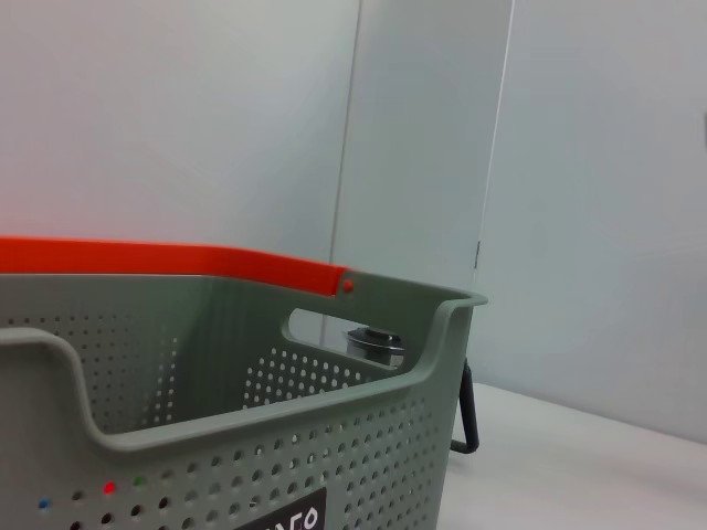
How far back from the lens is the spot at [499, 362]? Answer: 98.0 centimetres
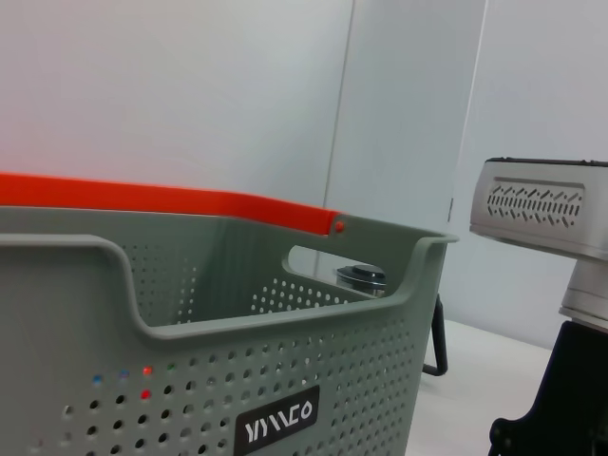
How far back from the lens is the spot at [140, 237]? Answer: 49.4 centimetres
